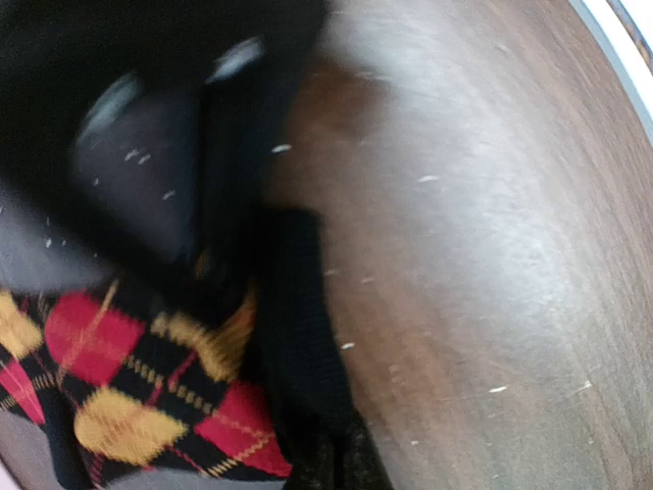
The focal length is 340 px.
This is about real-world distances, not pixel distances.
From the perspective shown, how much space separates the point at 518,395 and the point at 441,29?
0.359ft

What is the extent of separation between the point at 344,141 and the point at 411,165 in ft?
0.060

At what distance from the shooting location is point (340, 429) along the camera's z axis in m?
0.082

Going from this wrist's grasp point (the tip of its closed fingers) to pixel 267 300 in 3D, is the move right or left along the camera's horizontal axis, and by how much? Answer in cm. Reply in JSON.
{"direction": "left", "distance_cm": 1.8}

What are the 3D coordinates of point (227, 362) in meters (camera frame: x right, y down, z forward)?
(-0.031, 0.030, 0.091)

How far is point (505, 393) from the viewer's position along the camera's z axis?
0.090m

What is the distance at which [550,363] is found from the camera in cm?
8.7

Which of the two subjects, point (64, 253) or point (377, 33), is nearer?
point (377, 33)

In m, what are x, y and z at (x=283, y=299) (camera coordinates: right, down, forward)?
(-0.013, 0.011, 0.085)

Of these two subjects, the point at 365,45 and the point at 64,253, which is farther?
the point at 64,253

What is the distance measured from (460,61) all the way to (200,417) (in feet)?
0.425

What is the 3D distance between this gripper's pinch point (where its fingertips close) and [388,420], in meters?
0.015

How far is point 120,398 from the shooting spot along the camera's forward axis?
0.325ft

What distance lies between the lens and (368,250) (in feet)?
0.292

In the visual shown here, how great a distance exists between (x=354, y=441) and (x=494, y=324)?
0.049 meters

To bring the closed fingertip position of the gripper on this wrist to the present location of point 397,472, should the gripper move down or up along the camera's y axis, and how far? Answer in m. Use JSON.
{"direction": "down", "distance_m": 0.020}

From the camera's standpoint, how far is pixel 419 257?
0.287ft

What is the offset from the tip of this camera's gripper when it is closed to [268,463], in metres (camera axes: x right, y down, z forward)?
(-0.022, 0.013, 0.001)

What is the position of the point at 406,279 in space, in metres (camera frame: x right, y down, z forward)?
(0.019, 0.006, 0.089)

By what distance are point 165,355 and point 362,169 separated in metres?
0.080

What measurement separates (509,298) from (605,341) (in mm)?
41

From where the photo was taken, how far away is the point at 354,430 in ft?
0.269

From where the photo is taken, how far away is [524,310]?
86mm

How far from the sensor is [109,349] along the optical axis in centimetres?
9.7
